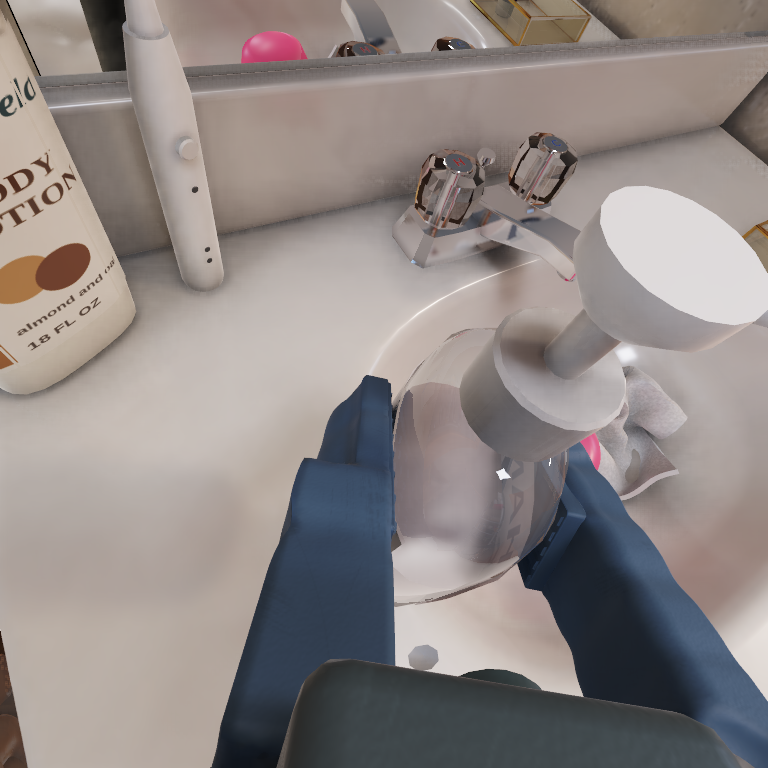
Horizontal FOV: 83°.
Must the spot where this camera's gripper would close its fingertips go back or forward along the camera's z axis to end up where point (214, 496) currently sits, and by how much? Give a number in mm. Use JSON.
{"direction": "forward", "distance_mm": 96}

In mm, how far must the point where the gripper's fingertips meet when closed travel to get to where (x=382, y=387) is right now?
19

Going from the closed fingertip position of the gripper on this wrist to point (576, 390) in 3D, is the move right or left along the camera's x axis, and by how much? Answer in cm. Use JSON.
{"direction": "right", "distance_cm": 3.5}

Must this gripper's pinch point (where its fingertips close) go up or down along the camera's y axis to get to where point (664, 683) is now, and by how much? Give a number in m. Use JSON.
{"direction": "down", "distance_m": 0.038}

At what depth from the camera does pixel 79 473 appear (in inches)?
9.36

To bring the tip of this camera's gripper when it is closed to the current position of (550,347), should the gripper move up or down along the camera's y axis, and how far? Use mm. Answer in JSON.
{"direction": "up", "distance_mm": 19}

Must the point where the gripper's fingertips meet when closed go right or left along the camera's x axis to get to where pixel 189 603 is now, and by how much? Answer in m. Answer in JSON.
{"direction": "left", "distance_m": 0.099}

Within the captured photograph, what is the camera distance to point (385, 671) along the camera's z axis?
29 millimetres

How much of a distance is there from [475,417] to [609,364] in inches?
1.06

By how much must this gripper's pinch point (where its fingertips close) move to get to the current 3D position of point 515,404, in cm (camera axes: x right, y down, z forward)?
(2.4, -0.9, -7.5)

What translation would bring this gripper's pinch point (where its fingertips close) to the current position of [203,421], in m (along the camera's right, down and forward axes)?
(-0.111, 0.010, 0.115)

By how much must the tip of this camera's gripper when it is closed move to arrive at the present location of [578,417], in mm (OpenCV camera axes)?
(34, -7, -76)

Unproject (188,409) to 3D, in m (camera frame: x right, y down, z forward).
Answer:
(-0.122, 0.016, 0.267)

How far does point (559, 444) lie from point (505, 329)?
24 millimetres

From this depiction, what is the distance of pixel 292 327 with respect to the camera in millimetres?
311

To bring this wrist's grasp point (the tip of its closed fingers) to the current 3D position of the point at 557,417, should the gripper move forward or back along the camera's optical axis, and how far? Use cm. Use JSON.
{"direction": "back", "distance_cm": 7.7}

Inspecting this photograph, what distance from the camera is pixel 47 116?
17.8 centimetres

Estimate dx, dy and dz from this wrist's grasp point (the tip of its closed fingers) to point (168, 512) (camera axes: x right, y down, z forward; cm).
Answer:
(-11.8, 5.8, 8.7)

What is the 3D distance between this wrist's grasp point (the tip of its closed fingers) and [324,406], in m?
0.142
